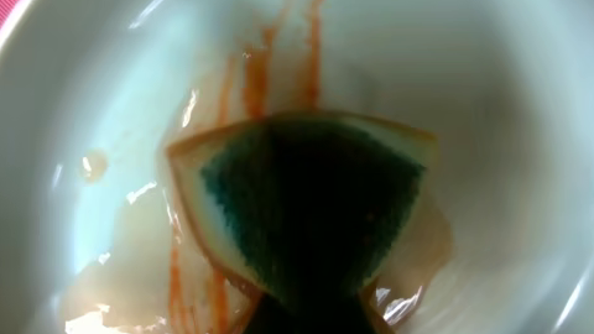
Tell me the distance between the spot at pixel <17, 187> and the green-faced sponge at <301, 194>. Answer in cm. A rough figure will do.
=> 6
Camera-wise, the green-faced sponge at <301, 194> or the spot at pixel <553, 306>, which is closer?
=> green-faced sponge at <301, 194>
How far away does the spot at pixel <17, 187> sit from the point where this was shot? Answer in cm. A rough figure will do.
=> 9
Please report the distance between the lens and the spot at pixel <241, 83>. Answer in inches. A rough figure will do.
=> 3
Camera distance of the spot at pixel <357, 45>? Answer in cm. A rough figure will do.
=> 9
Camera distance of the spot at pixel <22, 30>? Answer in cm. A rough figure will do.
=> 7
